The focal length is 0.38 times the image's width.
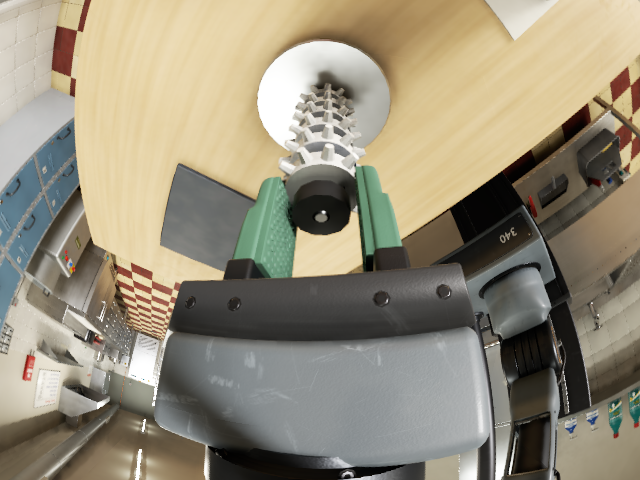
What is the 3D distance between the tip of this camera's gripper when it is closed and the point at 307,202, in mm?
19

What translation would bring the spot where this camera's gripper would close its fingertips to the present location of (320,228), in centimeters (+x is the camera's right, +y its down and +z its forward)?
(-0.1, 1.7, -0.2)

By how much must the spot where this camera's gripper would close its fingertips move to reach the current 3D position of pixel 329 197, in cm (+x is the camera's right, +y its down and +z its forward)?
(0.3, 0.3, -2.0)

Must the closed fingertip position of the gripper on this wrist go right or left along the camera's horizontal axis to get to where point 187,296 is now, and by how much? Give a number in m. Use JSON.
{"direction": "left", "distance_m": 0.047}

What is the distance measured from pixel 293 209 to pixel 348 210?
27 mm

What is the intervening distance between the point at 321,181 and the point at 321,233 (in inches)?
1.15

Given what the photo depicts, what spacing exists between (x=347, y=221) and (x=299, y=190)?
29 millimetres

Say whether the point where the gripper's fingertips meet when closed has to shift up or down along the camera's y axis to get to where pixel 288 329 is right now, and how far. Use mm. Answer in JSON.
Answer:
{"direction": "down", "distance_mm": 47}

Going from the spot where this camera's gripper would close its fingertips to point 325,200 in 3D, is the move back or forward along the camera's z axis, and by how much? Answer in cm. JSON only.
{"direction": "back", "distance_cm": 1.8}

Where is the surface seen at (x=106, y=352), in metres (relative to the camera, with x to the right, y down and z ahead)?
(-3.728, 1.964, 2.699)

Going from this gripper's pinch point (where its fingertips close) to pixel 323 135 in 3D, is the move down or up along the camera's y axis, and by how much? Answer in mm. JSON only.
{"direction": "up", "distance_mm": 38}

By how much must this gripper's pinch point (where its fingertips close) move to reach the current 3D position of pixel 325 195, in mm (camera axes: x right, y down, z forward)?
(1, 2, -21)

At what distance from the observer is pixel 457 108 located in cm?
22.2

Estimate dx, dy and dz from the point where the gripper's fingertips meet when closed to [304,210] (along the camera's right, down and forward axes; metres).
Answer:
(-0.009, 0.008, -0.013)

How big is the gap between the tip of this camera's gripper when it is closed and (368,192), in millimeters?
37

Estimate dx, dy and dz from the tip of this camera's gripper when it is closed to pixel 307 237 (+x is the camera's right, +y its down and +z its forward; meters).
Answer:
(-0.023, 0.018, 0.290)

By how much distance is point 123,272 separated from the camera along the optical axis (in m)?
2.413

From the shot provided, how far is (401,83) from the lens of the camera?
209 mm

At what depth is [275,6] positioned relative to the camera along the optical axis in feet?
0.483

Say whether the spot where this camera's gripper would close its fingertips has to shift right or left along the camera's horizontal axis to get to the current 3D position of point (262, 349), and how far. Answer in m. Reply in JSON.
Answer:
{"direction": "left", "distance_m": 0.017}
